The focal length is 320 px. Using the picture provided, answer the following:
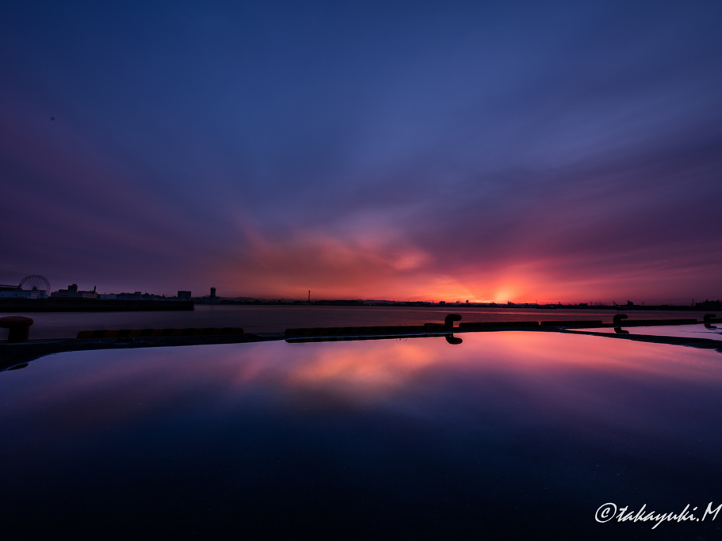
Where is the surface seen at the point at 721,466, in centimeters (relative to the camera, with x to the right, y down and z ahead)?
(432, 237, 390)

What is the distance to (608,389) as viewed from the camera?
24.2 feet

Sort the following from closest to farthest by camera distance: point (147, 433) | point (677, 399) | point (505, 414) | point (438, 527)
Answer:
point (438, 527), point (147, 433), point (505, 414), point (677, 399)

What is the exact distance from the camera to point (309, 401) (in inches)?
238

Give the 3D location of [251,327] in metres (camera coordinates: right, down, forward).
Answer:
(-11.87, 6.32, 33.87)

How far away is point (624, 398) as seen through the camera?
671cm

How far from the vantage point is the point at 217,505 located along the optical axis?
286 centimetres

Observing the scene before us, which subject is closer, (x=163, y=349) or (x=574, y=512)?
(x=574, y=512)

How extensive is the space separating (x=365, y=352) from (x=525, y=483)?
8917mm

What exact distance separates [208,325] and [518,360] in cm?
4019

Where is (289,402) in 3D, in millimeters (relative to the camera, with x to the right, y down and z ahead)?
(-1360, 2534, 5948)

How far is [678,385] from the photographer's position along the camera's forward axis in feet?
25.7

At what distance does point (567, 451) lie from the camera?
421 cm

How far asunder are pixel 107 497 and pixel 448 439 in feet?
13.0

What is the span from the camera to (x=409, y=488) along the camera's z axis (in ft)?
10.7

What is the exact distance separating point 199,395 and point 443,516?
524 centimetres

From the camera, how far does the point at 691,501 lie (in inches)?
126

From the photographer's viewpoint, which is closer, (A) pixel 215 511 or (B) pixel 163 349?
(A) pixel 215 511

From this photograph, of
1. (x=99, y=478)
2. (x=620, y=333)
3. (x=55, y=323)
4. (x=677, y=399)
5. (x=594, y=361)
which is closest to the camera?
(x=99, y=478)

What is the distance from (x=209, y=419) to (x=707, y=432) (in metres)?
7.68

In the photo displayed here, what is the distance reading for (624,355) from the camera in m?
12.3

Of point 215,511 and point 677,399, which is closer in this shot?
point 215,511

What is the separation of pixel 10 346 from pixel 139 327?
29070 mm
